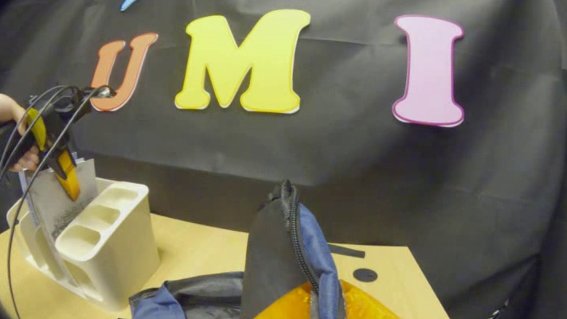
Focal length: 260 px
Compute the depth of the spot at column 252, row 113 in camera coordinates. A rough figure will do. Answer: ~25 inches
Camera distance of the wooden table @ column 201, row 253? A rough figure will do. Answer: ~23 inches
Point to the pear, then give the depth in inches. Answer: no pear visible
